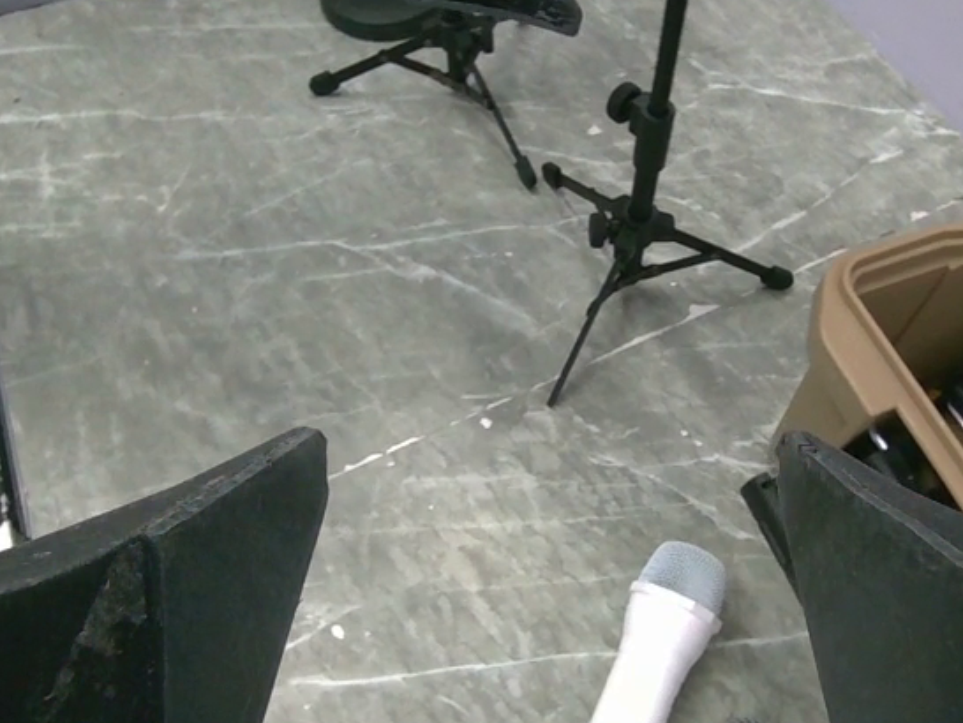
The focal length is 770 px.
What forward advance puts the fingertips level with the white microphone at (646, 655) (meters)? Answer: 0.046
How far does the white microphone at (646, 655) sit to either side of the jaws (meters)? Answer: right 0.039
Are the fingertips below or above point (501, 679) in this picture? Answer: above
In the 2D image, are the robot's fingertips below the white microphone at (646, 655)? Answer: no
